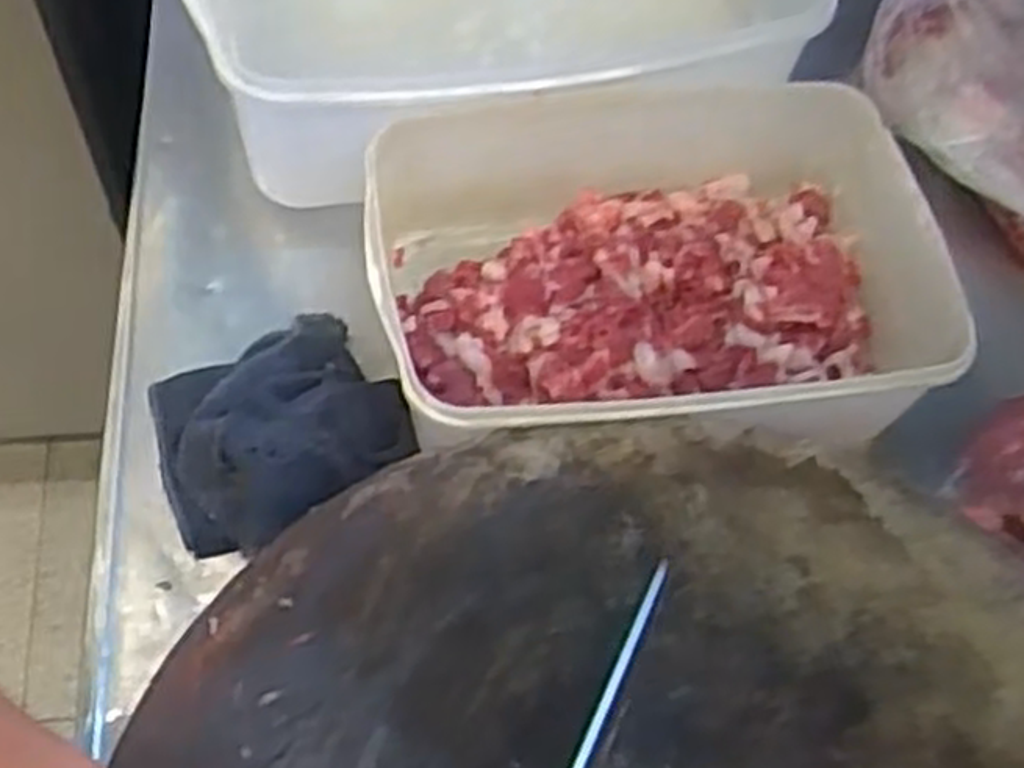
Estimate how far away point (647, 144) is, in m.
0.523
